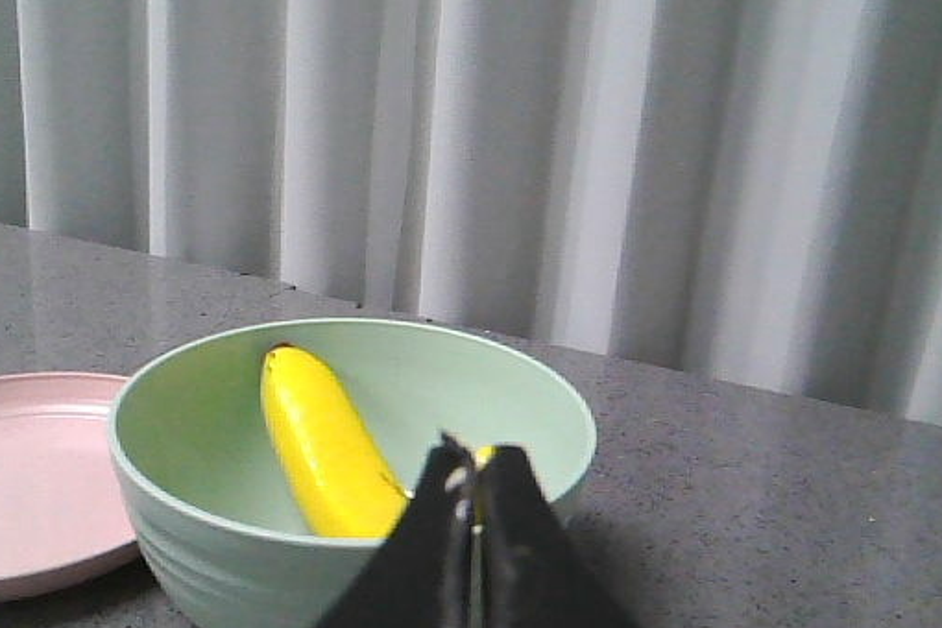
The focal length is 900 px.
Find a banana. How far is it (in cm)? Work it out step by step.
Pixel: (348, 490)
Endpoints: (283, 469), (362, 422)
Apparent size = sqrt((362 - 283)^2 + (469 - 422)^2) = 92 px
Physical size: about 4.0 cm
Depth = focal length * physical size / apparent size = 900 * 4.0 / 92 = 39.1 cm
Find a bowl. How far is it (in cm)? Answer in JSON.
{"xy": [228, 545], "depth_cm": 29.7}
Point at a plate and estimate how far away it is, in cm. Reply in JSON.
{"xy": [2, 490], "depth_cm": 45.2}
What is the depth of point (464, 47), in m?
0.689
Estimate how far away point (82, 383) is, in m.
0.546
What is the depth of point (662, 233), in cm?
69.2
